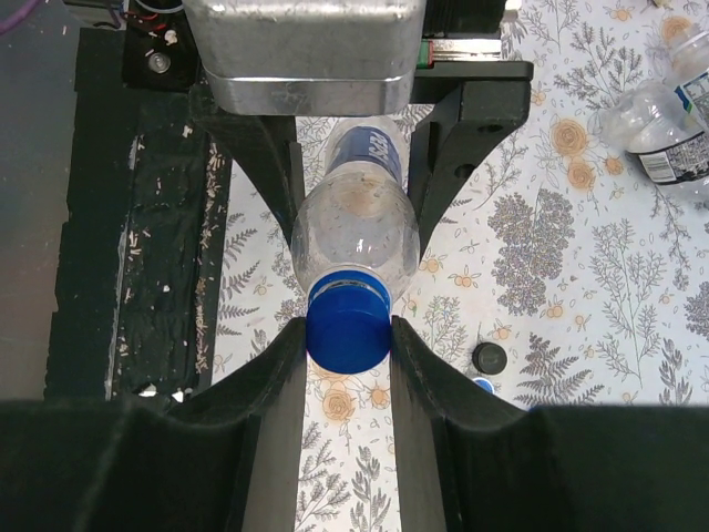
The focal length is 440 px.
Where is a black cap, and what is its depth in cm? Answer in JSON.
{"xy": [489, 355], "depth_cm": 40.4}
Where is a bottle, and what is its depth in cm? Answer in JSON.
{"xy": [356, 244], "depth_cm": 17.1}
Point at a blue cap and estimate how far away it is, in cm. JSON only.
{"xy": [348, 324], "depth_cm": 14.2}
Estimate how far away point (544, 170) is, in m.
0.439
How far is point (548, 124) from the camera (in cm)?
44.4
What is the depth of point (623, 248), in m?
0.438
